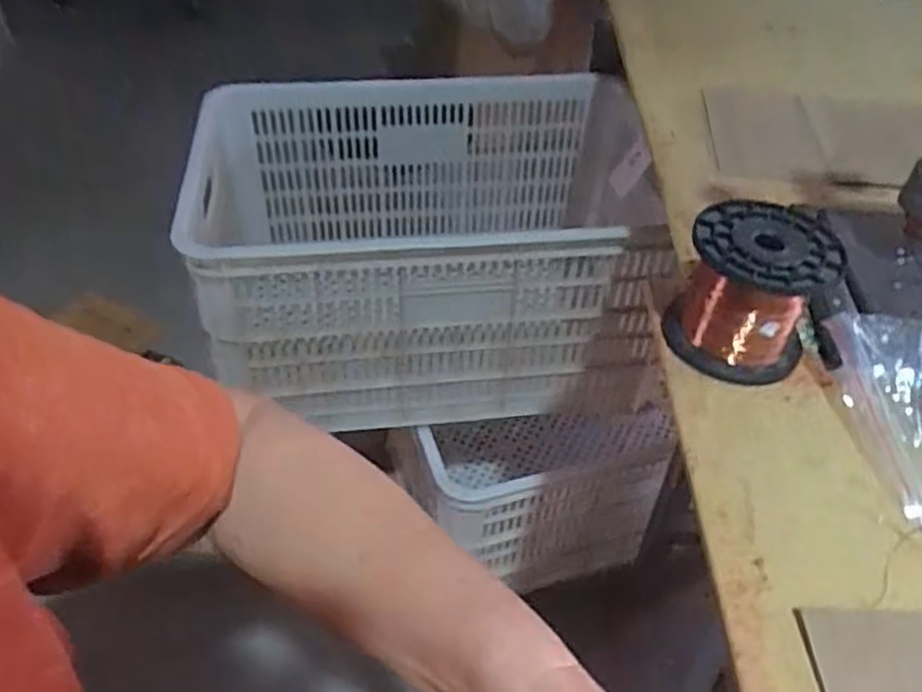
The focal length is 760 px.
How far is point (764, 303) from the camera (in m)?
0.48
